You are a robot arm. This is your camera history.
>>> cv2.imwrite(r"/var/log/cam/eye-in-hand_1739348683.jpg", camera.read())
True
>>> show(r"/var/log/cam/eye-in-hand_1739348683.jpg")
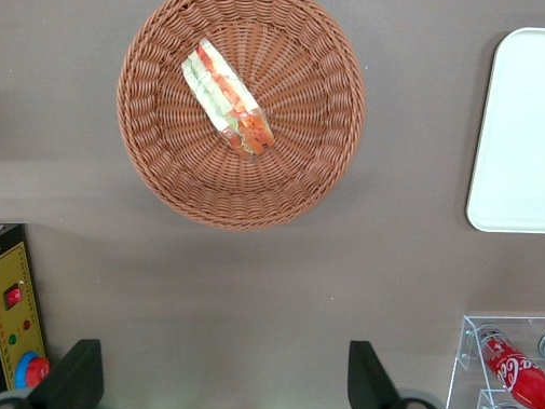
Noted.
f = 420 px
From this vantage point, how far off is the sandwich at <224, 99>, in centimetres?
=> around 43.6 centimeters
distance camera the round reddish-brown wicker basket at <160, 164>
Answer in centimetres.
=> around 53.3 centimeters
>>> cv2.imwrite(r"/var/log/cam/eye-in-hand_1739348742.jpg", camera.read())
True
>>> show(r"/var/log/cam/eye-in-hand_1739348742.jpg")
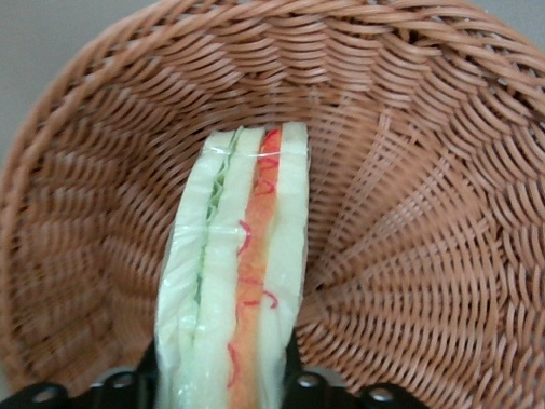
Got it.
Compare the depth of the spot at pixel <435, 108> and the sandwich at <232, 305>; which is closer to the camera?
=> the sandwich at <232, 305>
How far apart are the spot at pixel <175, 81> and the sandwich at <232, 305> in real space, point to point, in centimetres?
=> around 11.0 centimeters
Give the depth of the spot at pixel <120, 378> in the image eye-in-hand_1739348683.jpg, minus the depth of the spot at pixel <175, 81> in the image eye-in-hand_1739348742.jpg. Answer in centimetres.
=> 46.5 centimeters
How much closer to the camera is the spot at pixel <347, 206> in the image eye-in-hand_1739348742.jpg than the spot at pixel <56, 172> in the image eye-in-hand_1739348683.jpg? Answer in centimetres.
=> 35.1 centimeters
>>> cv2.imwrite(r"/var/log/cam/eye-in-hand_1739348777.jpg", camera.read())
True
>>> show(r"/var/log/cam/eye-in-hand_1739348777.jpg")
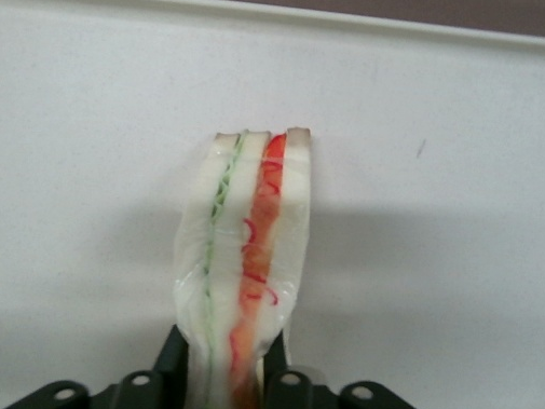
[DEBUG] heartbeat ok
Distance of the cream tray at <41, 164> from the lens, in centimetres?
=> around 20.0 centimeters
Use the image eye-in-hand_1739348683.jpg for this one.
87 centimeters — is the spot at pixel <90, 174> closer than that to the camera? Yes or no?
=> yes
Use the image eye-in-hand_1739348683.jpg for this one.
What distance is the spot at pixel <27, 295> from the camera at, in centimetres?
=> around 57.4 centimeters
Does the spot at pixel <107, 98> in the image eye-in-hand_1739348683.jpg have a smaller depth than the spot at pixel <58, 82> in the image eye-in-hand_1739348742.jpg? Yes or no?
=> no
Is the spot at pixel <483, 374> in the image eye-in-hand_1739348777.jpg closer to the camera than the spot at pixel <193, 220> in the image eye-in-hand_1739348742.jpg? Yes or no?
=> no
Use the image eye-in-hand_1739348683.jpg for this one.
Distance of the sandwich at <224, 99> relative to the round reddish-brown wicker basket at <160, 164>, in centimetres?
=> around 14.7 centimeters
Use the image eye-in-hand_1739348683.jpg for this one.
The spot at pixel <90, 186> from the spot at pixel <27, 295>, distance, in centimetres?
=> around 18.0 centimeters
